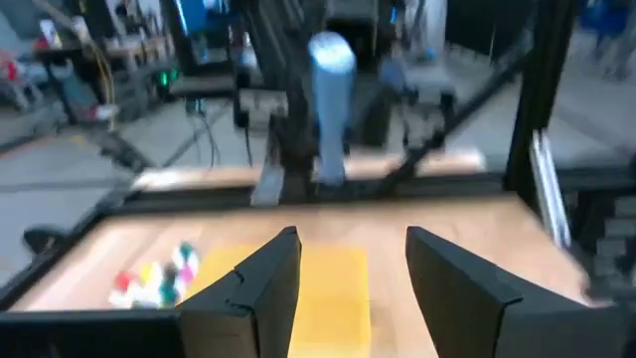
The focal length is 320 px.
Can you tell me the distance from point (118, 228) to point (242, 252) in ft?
1.040

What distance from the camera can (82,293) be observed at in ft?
1.398

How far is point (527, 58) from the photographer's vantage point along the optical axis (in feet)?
1.392

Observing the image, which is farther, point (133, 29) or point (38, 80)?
point (133, 29)

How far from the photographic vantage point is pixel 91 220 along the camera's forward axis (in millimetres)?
557

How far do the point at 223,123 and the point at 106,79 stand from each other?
63.35 inches

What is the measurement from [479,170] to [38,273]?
71.9 cm

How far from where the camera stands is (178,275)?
0.429 metres

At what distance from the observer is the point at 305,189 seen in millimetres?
549

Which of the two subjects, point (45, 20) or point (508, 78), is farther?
point (45, 20)

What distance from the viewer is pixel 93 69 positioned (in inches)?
143.46

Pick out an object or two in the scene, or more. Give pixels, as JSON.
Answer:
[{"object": "blue marker", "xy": [330, 90]}]

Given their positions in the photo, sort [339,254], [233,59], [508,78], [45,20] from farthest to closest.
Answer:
[45,20] → [233,59] → [508,78] → [339,254]

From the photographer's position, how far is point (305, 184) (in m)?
0.551

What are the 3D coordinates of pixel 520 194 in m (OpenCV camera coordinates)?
(0.320, 0.019, 0.513)

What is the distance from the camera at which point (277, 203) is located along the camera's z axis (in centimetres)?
54.5

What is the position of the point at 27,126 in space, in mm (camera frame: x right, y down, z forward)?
(-3341, -633, 3627)

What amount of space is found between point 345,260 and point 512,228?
0.888ft
